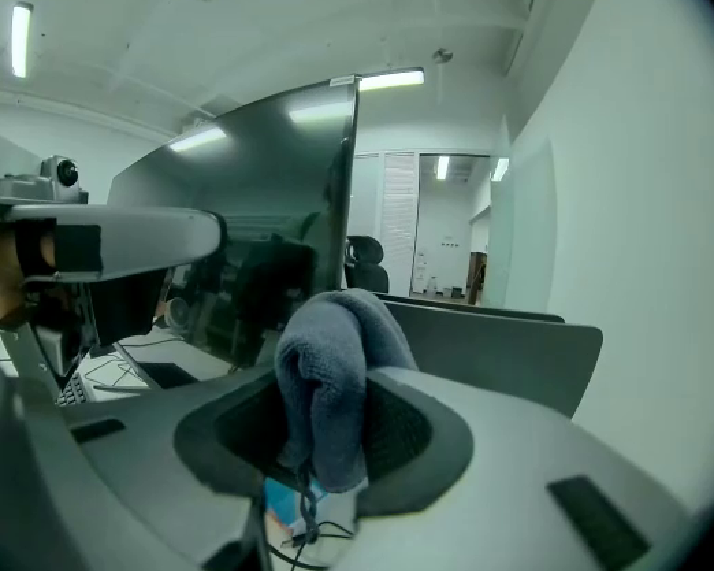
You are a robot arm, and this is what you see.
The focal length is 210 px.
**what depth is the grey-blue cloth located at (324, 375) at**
3.0in

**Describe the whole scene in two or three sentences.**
A gripper holds a folded grey-blue cloth in the foreground, in a white-walled office. Behind it are a large dark monitor, a desk with a keyboard and cables, and more robotic or camera equipment on the left. A doorway in the background leads to another room, and strip lights hang from the ceiling.

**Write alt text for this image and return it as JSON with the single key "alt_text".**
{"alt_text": "Fisheye view of a gripper holding a folded grey-blue cloth near a large dark monitor in a white office"}

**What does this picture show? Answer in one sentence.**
It shows a wide-angle view from a gripper with a bunched cloth between its jaws, in front of a large monitor in an office.

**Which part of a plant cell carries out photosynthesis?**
The chloroplast

